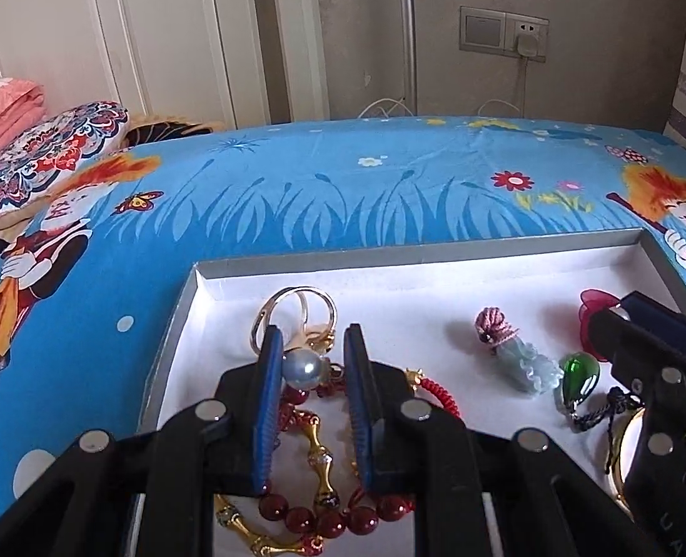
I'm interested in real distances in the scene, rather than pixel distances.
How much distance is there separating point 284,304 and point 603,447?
0.183m

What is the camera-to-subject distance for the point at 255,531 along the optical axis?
12.8 cm

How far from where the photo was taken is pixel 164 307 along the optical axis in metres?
0.221

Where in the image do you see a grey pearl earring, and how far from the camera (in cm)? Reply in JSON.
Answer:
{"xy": [301, 368], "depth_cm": 12.0}

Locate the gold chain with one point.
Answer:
[267, 549]

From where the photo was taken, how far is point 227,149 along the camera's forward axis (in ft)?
1.138

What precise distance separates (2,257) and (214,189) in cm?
23.0

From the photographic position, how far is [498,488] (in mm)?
68

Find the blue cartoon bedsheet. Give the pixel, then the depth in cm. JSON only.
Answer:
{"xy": [328, 201], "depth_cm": 29.2}

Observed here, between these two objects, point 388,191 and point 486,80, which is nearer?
point 388,191

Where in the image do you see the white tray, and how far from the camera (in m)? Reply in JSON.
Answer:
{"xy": [216, 279], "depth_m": 0.207}

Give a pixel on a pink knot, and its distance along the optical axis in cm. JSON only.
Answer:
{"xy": [493, 326], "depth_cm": 17.8}

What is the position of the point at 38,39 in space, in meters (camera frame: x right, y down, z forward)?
(-0.811, -0.626, 0.636)

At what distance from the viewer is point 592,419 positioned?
148 millimetres

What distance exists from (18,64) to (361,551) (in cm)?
132.2

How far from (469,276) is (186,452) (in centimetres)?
18.1

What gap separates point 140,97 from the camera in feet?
2.430

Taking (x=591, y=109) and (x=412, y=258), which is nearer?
(x=412, y=258)

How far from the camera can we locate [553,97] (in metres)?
0.618

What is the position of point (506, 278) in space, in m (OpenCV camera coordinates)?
(0.096, 0.001, 0.212)

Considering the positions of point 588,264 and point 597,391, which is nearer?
point 597,391

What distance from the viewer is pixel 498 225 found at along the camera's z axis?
0.855ft
